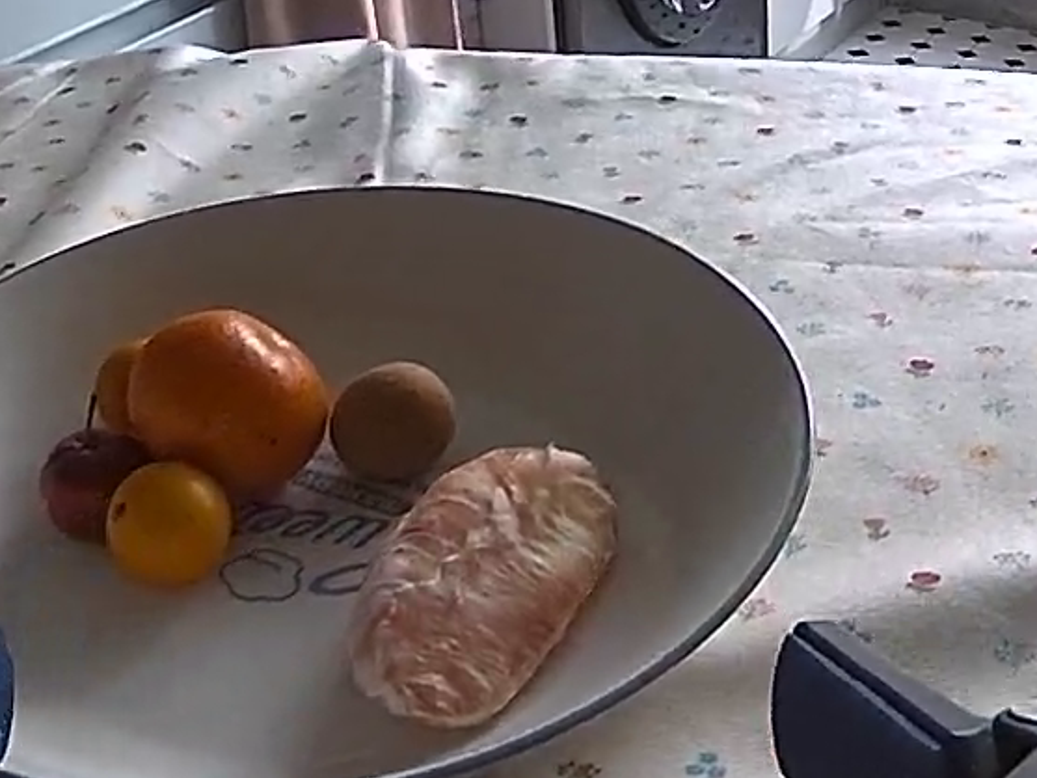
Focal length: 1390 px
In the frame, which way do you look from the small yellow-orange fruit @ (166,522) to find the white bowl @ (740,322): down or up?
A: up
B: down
A

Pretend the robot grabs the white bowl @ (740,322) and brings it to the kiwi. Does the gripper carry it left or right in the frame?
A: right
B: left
B

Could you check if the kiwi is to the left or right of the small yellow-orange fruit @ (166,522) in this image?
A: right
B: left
A

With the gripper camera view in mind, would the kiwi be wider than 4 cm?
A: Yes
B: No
B

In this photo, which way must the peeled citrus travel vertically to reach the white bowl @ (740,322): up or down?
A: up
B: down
A

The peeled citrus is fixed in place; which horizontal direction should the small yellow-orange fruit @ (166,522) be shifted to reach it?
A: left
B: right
B

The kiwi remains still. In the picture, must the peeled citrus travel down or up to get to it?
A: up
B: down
A

